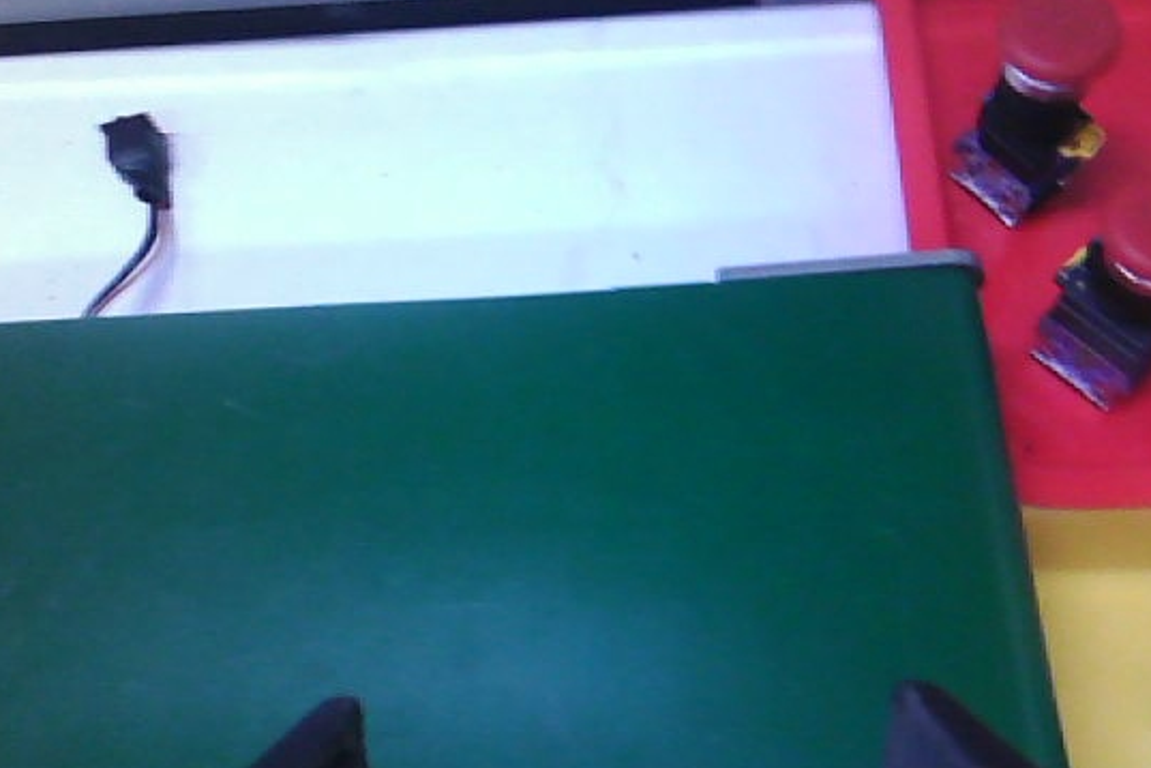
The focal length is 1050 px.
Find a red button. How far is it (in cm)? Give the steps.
Pixel: (1059, 37)
Edge pixels: (1002, 43), (1119, 43)
Apparent size = 1119 − 1002 = 117 px
Physical size ≈ 3.5 cm
Distance from the camera = focal length × physical size / apparent size = 1050 × 3.5 / 117 = 31.4 cm
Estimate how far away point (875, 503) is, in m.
0.289
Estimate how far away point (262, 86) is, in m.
0.447
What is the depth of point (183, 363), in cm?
31.8
